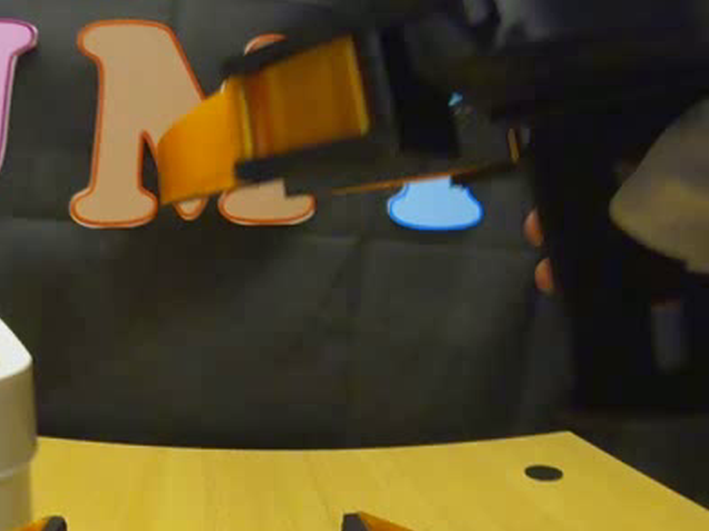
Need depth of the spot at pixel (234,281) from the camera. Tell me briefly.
Seen from the camera, the spot at pixel (234,281) lies at a depth of 727 millimeters.
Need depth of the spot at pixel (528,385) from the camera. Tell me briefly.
Seen from the camera, the spot at pixel (528,385) lies at a depth of 893 millimeters.
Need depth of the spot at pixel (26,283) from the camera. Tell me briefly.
Seen from the camera, the spot at pixel (26,283) lies at a depth of 621 millimeters.
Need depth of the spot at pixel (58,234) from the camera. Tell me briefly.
Seen from the camera, the spot at pixel (58,234) lies at a depth of 632 millimeters.
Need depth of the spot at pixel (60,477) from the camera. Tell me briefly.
Seen from the camera, the spot at pixel (60,477) lies at a depth of 528 millimeters.
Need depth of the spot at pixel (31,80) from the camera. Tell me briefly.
Seen from the camera, the spot at pixel (31,80) lies at a depth of 591 millimeters.
